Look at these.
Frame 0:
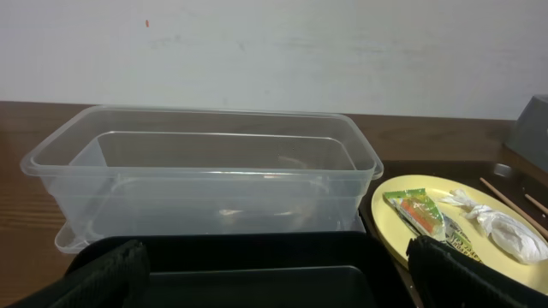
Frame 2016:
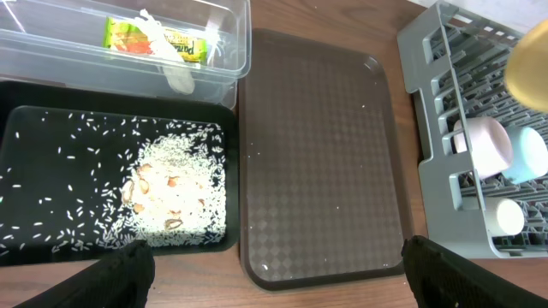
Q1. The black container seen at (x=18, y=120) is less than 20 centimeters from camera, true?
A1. No

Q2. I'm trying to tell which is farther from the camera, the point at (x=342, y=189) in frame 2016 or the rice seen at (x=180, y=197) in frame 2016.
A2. point at (x=342, y=189) in frame 2016

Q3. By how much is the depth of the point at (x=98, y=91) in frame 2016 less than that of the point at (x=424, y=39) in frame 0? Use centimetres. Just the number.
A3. 23.1

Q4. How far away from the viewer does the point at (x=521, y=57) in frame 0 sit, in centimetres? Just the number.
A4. 58.3

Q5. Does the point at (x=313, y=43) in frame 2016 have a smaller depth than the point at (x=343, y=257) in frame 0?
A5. No

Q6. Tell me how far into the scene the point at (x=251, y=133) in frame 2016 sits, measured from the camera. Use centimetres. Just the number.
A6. 41.7

